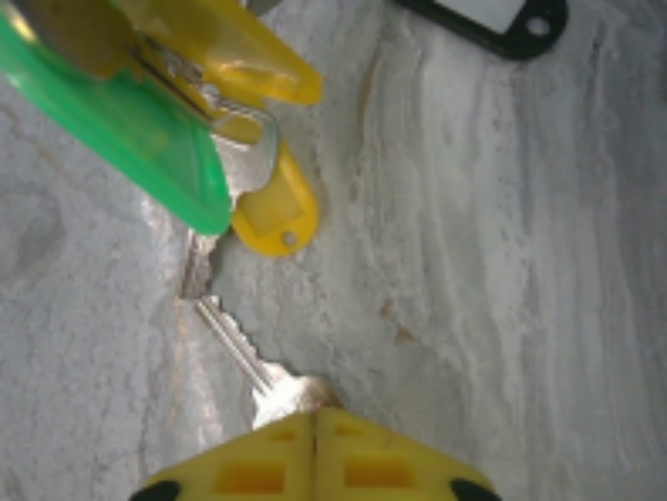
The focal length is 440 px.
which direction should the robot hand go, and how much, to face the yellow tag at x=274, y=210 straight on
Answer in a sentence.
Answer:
Shift 1.0 centimeters left and 3.7 centimeters up.
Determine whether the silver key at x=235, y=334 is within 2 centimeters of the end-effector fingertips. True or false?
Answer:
False
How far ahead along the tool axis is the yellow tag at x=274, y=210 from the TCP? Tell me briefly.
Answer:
3.7 centimeters in the pointing direction.
